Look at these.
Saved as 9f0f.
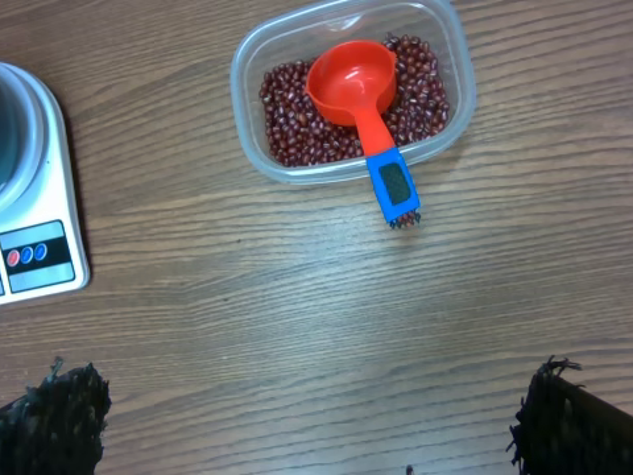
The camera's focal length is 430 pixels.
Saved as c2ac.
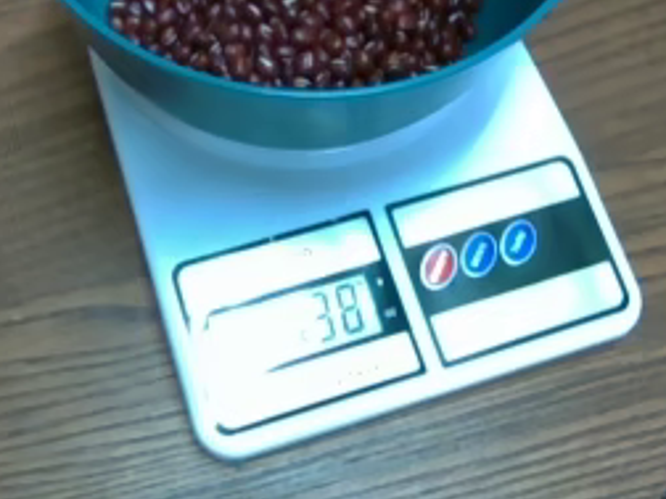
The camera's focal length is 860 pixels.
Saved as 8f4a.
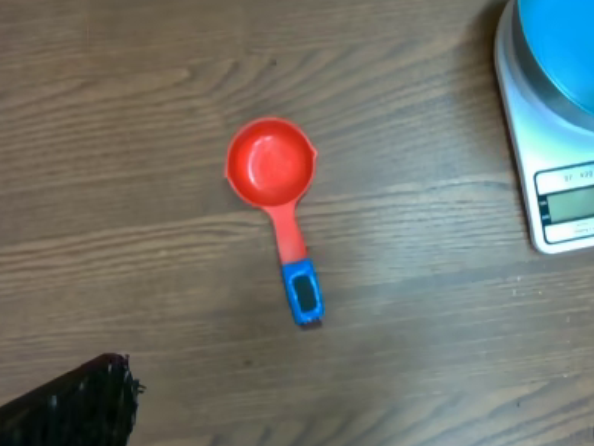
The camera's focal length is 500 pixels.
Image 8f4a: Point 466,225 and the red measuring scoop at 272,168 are 156 mm apart.
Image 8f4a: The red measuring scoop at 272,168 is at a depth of 389 mm.
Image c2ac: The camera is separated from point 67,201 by 300 mm.
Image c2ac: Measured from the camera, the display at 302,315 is 274 mm away.
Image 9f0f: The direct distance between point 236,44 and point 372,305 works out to 256 mm.
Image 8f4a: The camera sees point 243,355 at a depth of 384 mm.
